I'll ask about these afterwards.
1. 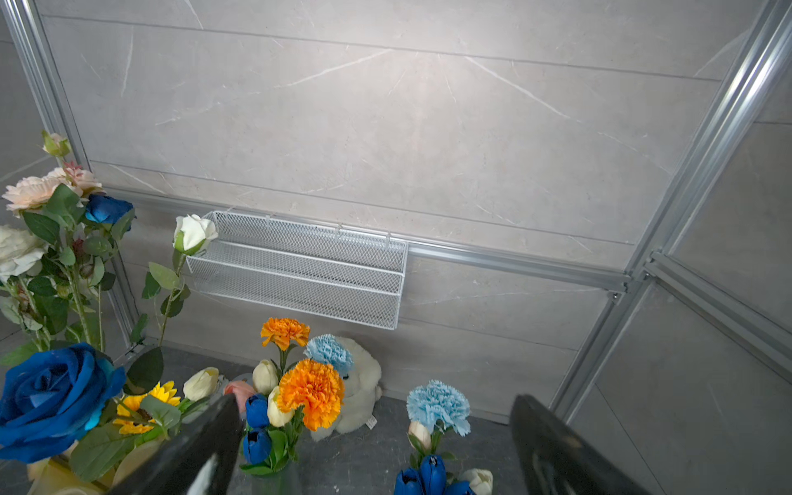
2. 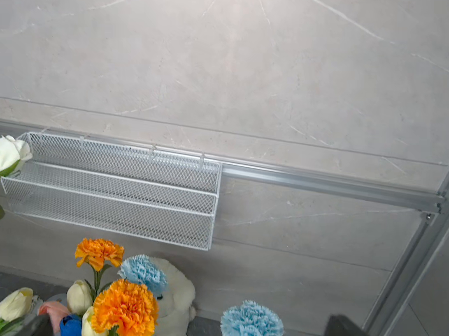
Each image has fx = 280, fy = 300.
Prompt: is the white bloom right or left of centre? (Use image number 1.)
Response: left

